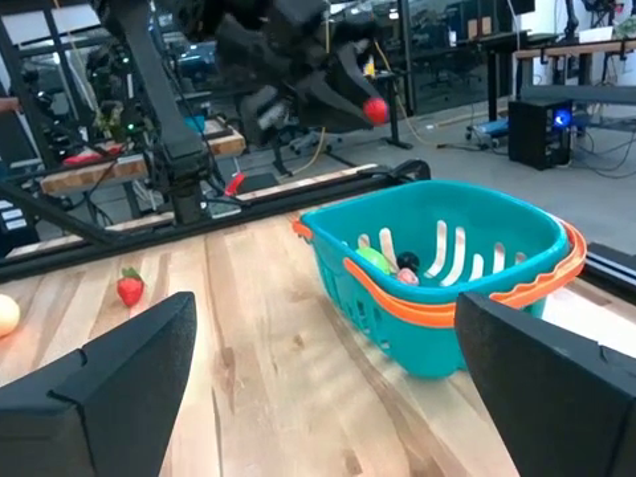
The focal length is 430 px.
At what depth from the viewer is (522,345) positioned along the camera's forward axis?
0.292ft

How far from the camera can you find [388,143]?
499.7 cm

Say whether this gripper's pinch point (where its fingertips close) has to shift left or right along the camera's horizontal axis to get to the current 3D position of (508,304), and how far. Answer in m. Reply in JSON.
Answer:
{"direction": "right", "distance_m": 0.110}

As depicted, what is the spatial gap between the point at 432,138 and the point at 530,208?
4.85 m

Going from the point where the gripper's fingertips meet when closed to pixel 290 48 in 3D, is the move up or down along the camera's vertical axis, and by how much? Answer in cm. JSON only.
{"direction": "up", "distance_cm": 19.9}

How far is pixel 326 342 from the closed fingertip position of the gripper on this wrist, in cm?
29.7

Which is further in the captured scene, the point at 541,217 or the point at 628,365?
the point at 541,217

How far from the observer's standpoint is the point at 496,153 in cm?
401.3

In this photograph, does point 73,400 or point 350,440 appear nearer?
point 73,400

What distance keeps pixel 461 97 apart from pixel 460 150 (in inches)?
53.58

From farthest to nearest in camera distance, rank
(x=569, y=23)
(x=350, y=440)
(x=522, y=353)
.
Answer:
(x=569, y=23) → (x=350, y=440) → (x=522, y=353)

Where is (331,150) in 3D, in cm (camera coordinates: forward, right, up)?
(512.9, 15.8, 104.4)

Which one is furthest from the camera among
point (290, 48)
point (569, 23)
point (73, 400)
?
point (569, 23)

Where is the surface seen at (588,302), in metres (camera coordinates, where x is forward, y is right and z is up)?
(0.393, 0.240, -0.057)

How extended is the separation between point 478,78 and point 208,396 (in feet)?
18.71

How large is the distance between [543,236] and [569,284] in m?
0.11

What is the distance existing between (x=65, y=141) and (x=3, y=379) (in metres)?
1.85

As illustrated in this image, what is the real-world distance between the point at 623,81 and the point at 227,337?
3.77 m

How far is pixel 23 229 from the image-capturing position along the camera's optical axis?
1.64 metres

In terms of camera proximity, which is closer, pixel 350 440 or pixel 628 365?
pixel 628 365

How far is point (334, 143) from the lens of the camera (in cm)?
534.0

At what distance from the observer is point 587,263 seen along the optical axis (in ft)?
1.41

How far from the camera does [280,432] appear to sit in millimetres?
307

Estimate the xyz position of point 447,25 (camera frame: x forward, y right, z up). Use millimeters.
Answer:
(4785, 1418, 2344)

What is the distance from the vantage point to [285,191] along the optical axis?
0.82 metres

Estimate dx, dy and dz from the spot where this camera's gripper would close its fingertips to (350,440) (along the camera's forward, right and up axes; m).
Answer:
(0.182, 0.016, -0.118)

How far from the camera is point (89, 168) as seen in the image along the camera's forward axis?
1.64m
